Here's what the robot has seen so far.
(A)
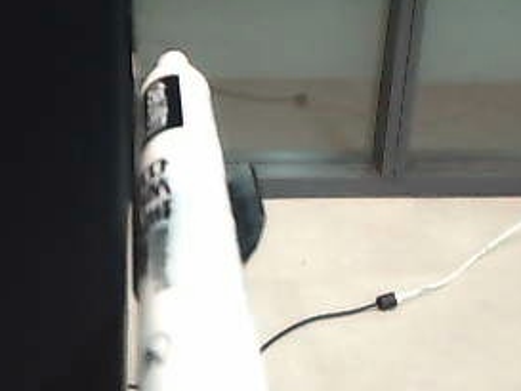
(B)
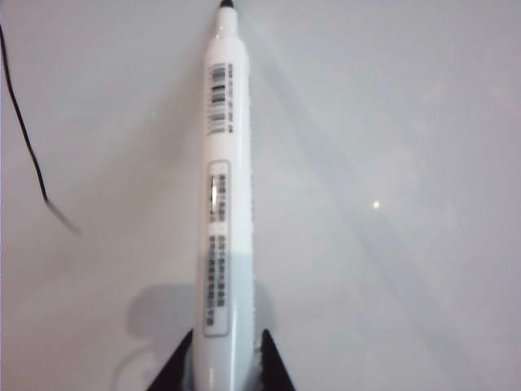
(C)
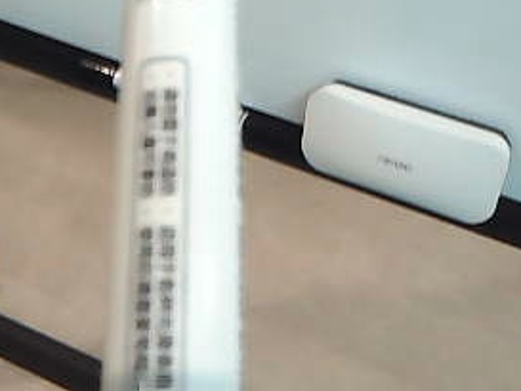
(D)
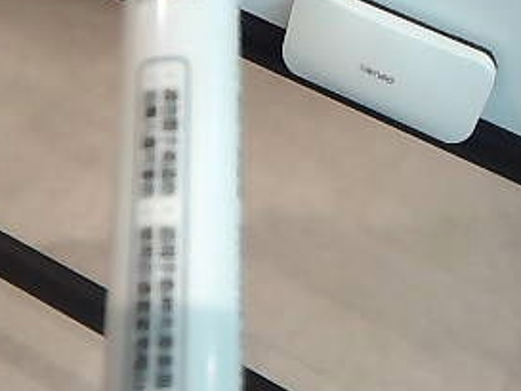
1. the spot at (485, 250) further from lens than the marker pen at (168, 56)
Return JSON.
{"estimate": true}
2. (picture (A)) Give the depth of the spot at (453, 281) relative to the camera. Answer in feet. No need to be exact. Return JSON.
{"estimate_ft": 6}
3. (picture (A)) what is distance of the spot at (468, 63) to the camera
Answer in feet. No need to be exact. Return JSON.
{"estimate_ft": 6}
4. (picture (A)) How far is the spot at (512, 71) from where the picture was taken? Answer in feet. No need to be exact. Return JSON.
{"estimate_ft": 6}
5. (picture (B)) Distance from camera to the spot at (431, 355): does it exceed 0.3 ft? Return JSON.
{"estimate": true}
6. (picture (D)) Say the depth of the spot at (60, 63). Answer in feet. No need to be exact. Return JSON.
{"estimate_ft": 5}
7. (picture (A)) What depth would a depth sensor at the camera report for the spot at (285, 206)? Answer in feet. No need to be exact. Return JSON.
{"estimate_ft": 6}
